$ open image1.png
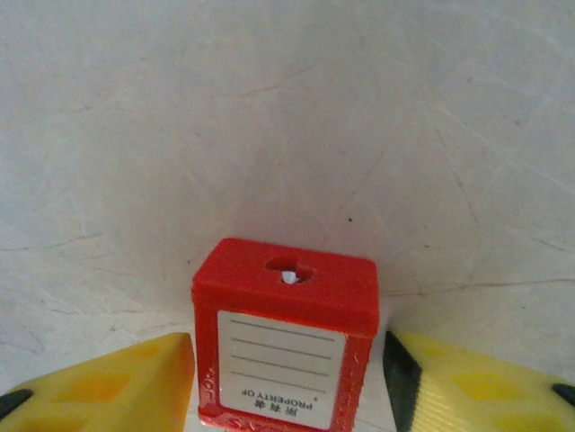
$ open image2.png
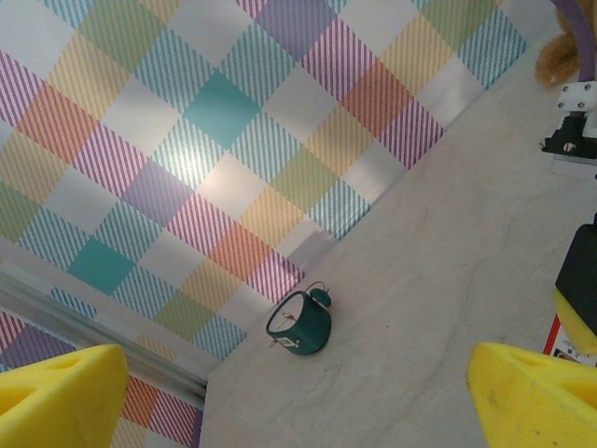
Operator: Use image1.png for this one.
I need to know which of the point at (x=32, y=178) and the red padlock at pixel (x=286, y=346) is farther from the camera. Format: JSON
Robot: {"result": "point at (x=32, y=178)"}
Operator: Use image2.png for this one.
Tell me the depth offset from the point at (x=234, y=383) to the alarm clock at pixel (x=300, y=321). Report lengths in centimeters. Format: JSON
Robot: {"result_cm": -15.3}
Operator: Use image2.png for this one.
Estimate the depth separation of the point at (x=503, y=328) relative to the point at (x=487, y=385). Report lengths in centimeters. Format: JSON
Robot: {"result_cm": 23.9}
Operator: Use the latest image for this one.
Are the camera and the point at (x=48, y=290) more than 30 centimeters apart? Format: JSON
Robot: {"result": true}
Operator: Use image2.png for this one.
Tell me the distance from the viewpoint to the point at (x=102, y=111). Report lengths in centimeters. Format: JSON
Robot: {"result_cm": 55.3}
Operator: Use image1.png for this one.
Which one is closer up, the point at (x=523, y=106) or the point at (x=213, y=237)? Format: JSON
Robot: {"result": "point at (x=523, y=106)"}
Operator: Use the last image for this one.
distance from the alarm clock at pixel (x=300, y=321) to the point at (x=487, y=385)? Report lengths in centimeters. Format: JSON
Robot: {"result_cm": 42.3}
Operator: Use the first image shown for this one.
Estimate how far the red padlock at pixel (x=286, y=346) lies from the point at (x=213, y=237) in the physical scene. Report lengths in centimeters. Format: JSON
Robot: {"result_cm": 3.3}
